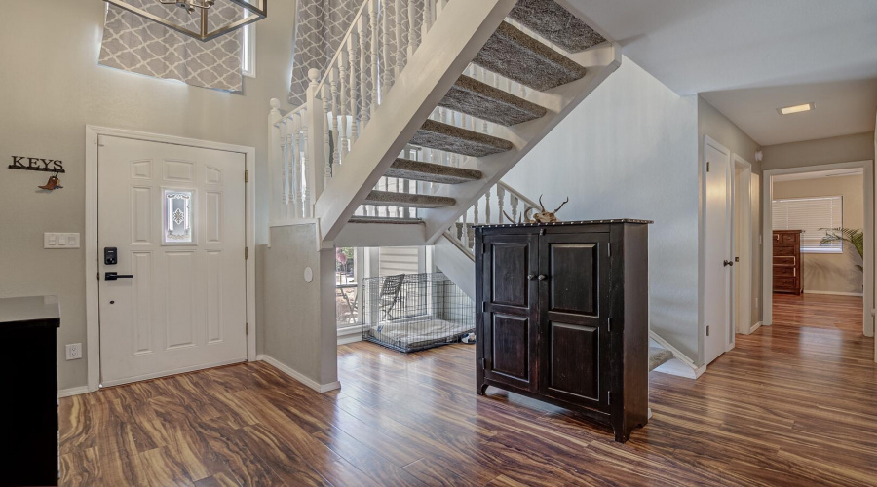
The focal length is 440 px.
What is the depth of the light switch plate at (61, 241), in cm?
310.0
